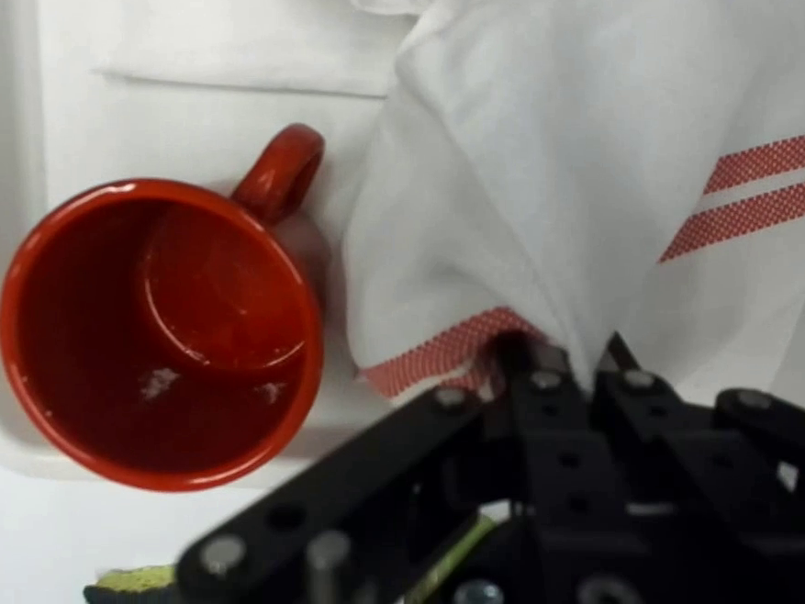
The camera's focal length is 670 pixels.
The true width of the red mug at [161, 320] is 9 cm.
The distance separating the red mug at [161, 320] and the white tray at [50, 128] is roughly 8 cm.
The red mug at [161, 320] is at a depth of 27 cm.
